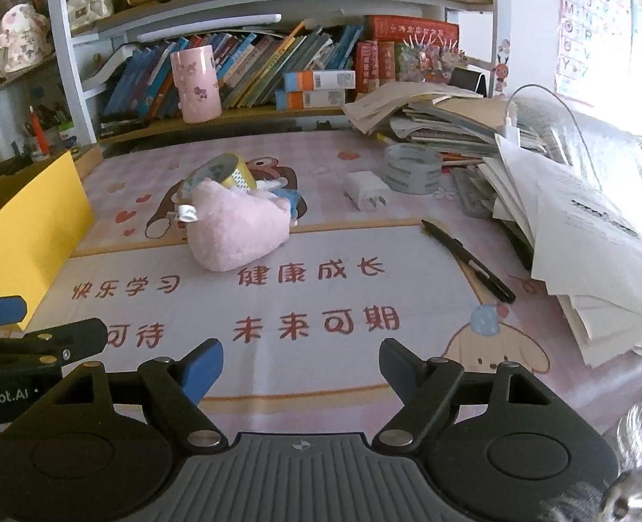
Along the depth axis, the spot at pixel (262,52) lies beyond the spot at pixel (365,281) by 0.29 m.
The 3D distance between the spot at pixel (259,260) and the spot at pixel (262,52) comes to 0.52 m.
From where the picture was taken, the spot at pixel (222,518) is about 0.04 m away.
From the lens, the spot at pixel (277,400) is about 0.20 m away.
